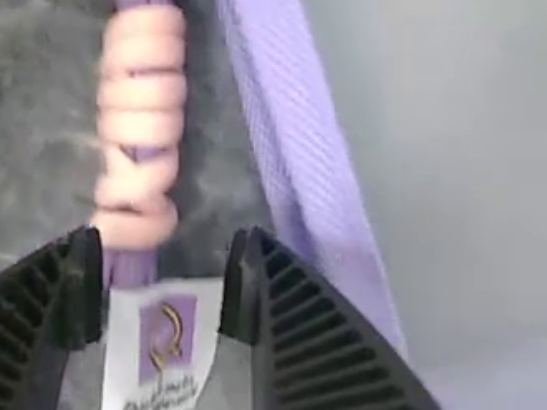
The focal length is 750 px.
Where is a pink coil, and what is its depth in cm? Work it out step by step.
Position in the image: (141, 98)
Endpoints: (135, 250), (145, 5)
Apparent span = sqrt((145 - 135)^2 + (250 - 5)^2) = 245 px
Actual span: about 4.2 cm
Depth = focal length * actual span / apparent span = 750 * 4.2 / 245 = 12.9 cm
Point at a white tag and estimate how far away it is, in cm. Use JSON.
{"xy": [159, 364], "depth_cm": 13.8}
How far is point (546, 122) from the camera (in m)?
0.144
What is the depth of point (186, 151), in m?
0.143
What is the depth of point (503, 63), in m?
0.142
